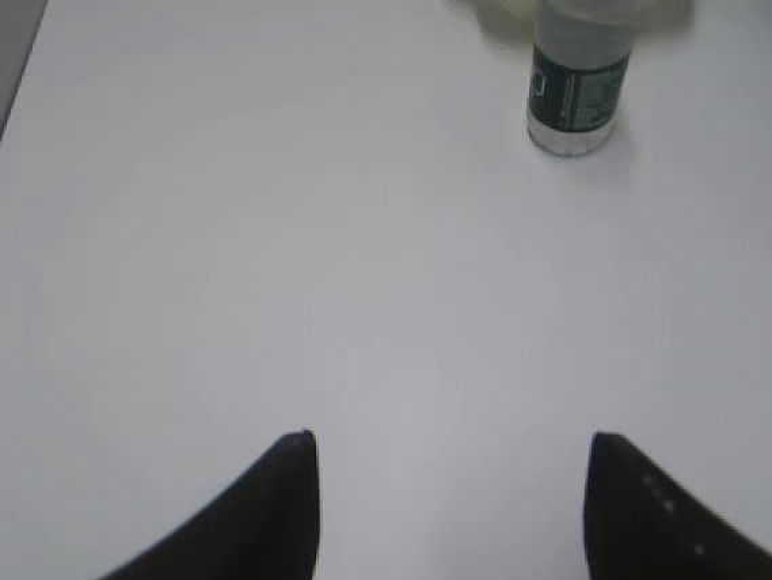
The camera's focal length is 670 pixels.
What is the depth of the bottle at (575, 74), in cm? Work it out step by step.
Physical size ≈ 5.4 cm
Edges: (533, 71), (624, 79)
Size in the image = √((624 - 533)² + (79 - 71)²) = 91 px
Distance = focal length × physical size / size in the image = 670 × 5.4 / 91 = 39.8 cm
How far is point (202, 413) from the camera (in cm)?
37.2
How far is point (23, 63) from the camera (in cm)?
52.2
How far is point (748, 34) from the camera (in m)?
0.50
